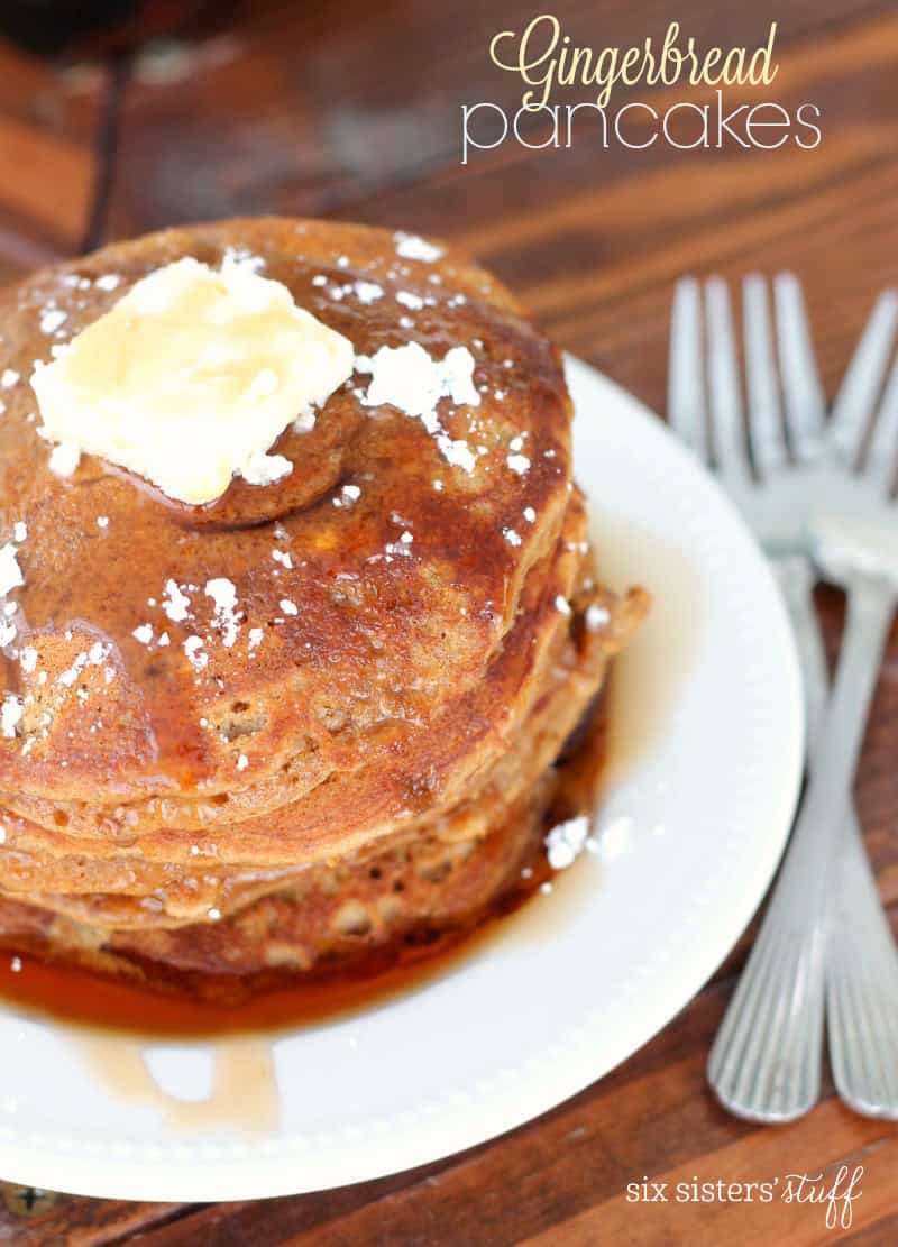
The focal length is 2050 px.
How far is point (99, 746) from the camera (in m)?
0.261
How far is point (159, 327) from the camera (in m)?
0.278
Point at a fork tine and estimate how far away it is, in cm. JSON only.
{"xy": [725, 384], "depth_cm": 38.0}
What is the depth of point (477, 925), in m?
0.294
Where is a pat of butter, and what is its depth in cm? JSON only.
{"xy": [193, 381], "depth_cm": 27.1}
